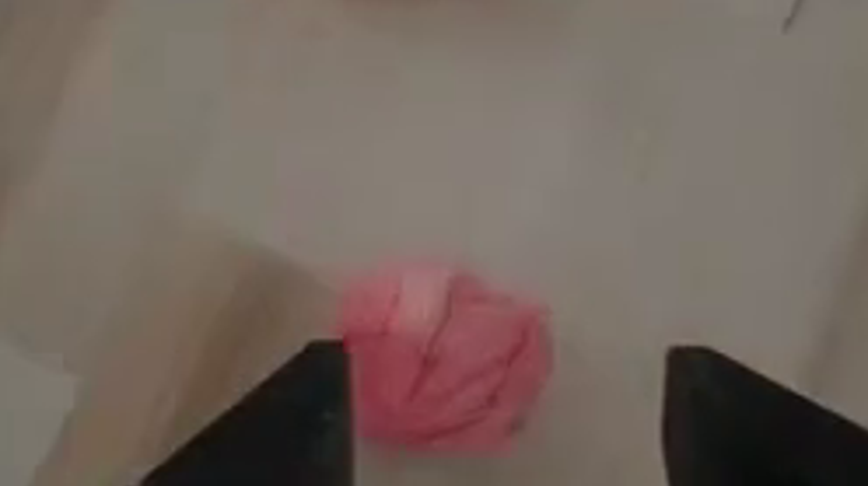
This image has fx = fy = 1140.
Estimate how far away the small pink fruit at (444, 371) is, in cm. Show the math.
Real size ≈ 2.4 cm
Edges: (444, 267), (444, 449)
Size in pixels = 449 - 267 = 182 px
Depth = focal length × real size / size in pixels = 1140 × 2.4 / 182 = 15.0 cm
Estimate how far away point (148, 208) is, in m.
0.159
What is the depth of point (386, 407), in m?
0.144
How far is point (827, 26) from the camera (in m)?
0.178
